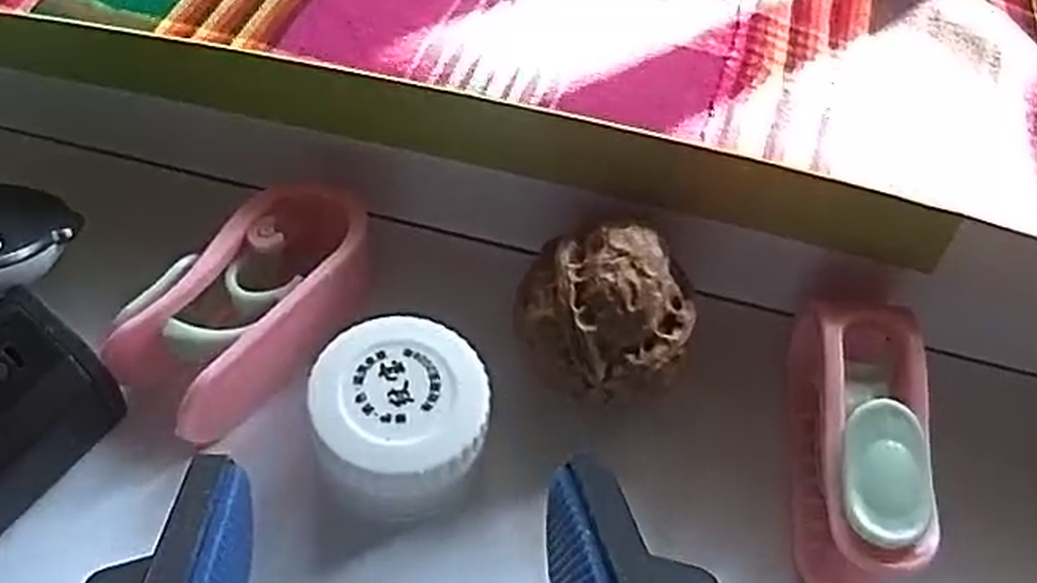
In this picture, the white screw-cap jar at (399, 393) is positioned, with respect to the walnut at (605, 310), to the left.
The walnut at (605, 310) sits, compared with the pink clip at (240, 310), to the right in the photo.
